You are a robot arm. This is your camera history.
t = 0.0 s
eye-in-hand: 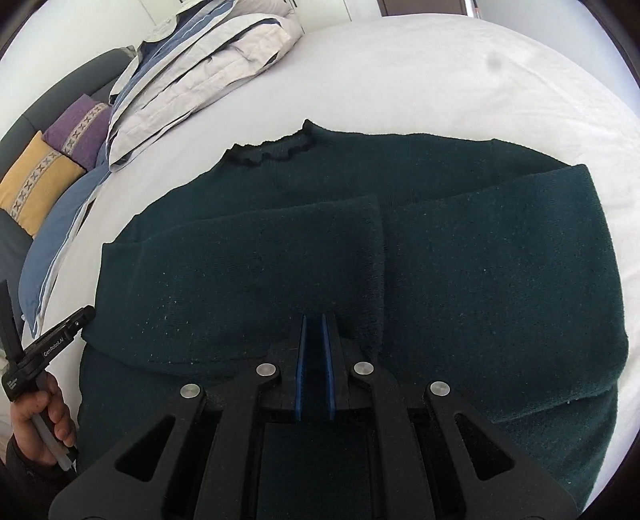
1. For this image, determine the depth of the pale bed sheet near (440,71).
About 0.251 metres.
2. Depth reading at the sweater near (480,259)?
About 0.110 metres.
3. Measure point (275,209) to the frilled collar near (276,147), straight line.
About 0.101 metres.
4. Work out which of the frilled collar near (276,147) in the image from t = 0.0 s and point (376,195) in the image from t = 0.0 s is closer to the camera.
Point (376,195) in the image from t = 0.0 s.
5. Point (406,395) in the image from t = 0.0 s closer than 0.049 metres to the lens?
Nope.
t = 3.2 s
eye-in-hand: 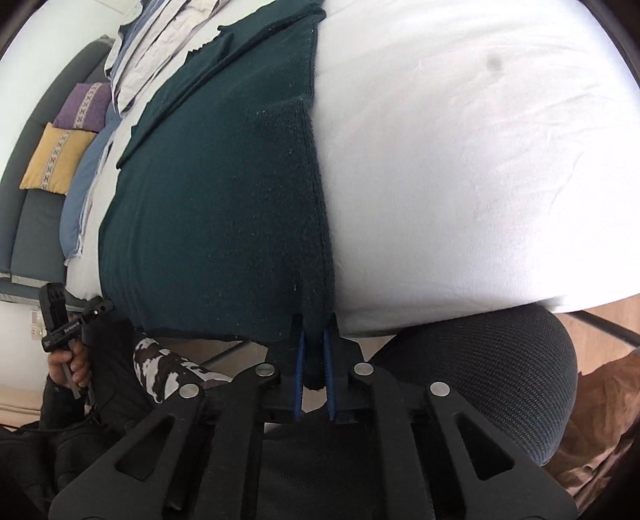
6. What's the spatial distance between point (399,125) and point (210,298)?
About 0.161 metres.
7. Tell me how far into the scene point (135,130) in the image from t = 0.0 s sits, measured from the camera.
About 0.538 metres.
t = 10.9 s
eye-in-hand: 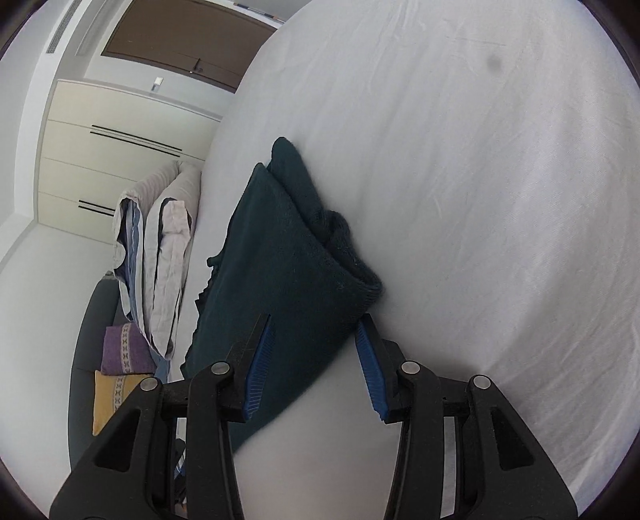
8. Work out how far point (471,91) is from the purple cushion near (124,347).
About 1.787 metres.
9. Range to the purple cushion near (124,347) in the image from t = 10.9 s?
About 1.156 metres.
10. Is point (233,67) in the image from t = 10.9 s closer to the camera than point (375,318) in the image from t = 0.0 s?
Nope.
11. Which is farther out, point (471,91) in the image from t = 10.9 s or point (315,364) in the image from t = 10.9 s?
Point (315,364) in the image from t = 10.9 s.
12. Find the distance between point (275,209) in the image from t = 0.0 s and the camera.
About 0.171 metres.
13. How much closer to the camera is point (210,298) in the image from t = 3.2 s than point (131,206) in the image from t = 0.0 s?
0.189 metres.
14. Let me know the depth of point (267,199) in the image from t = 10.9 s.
About 0.232 metres.
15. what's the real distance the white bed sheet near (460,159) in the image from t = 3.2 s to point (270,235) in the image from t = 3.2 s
About 0.108 metres.
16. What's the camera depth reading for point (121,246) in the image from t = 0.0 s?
About 0.242 metres.
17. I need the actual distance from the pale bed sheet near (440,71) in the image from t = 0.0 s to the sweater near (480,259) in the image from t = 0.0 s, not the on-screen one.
About 0.323 metres.
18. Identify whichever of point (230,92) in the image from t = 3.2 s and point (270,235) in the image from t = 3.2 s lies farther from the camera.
Point (230,92) in the image from t = 3.2 s.
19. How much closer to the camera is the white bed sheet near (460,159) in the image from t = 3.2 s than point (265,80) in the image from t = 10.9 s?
0.411 metres.
